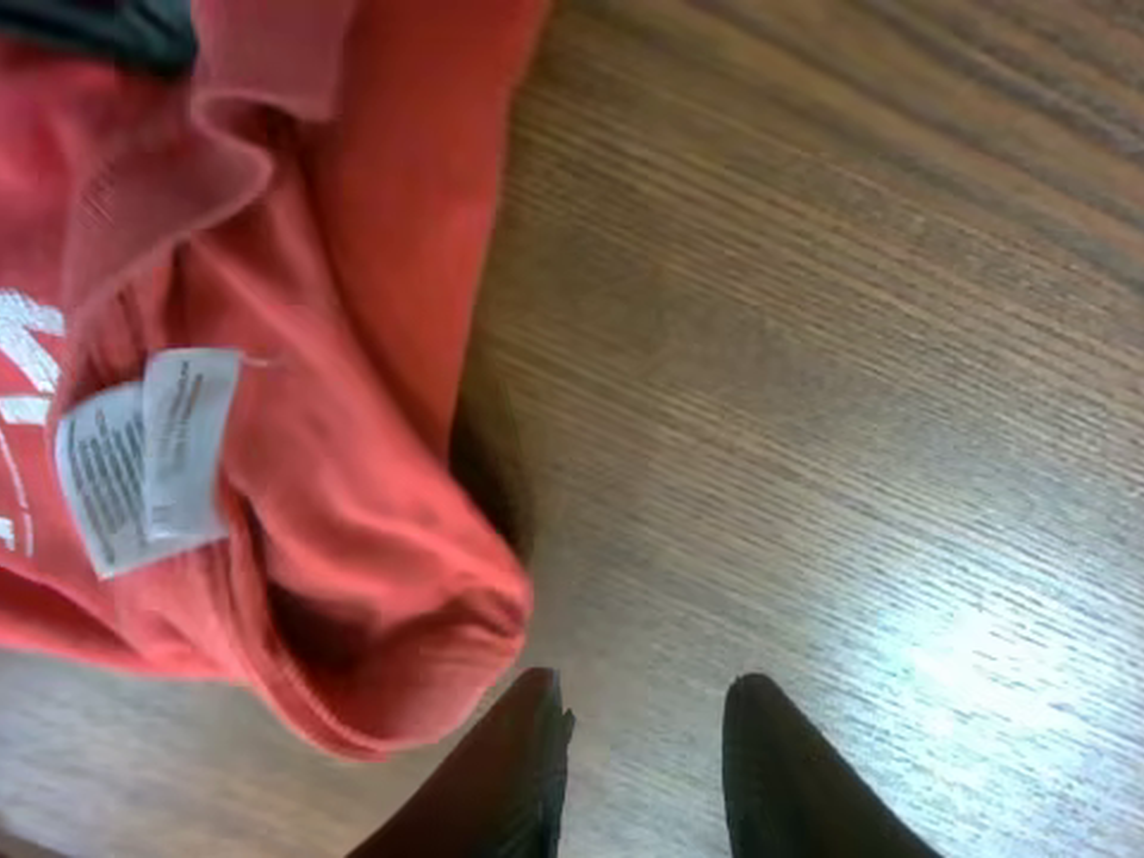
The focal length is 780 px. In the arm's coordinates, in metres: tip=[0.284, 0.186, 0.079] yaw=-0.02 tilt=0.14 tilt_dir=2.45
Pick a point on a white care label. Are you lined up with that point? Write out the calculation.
White care label: at (137, 439)
Going straight down, the gripper lands at: (684, 447)
Error right in the image ≈ -0.115 m
Error up in the image ≈ 0.007 m
Image right, in the arm's axes = (cos(yaw), sin(yaw)) = (cos(-0.02), sin(-0.02)) = (1.000, -0.020)
Image up, in the arm's axes = (-sin(yaw), cos(yaw)) = (0.020, 1.000)
Move = error right * image right + error up * image up = -0.115 * (1.000, -0.020) + 0.007 * (0.020, 1.000) = (-0.115, 0.009) m
Target = tip + move = (0.284, 0.186) + (-0.115, 0.009) = (0.169, 0.195) m
Distance to move = sqrt((-0.115)^2 + 0.009^2) = 0.115 m
Lined up (within 0.02 m)? 0.115 >= 0.02, so no
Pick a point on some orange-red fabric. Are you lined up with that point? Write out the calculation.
Orange-red fabric: at (244, 210)
Going straight down, the gripper lands at: (684, 447)
Error right in the image ≈ -0.084 m
Error up in the image ≈ 0.054 m
Image right, in the arm's axes = (cos(yaw), sin(yaw)) = (cos(-0.02), sin(-0.02)) = (1.000, -0.020)
Image up, in the arm's axes = (-sin(yaw), cos(yaw)) = (0.020, 1.000)
Move = error right * image right + error up * image up = -0.084 * (1.000, -0.020) + 0.054 * (0.020, 1.000) = (-0.083, 0.056) m
Target = tip + move = (0.284, 0.186) + (-0.083, 0.056) = (0.201, 0.242) m
Distance to move = sqrt((-0.083)^2 + 0.056^2) = 0.100 m
Lined up (within 0.02 m)? 0.100 >= 0.02, so no
